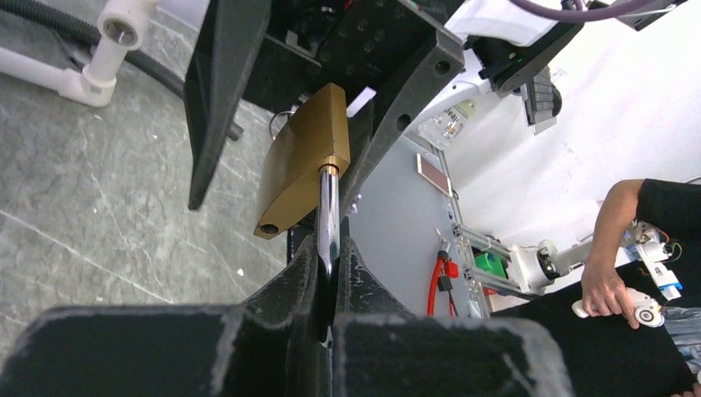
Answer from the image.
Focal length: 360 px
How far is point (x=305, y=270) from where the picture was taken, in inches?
4.0 in

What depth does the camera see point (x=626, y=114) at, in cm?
137.4 cm

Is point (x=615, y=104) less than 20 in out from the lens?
no

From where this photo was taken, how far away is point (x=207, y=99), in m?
0.164 m

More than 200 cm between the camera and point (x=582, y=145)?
no

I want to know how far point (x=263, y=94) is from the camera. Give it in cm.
20.8 cm

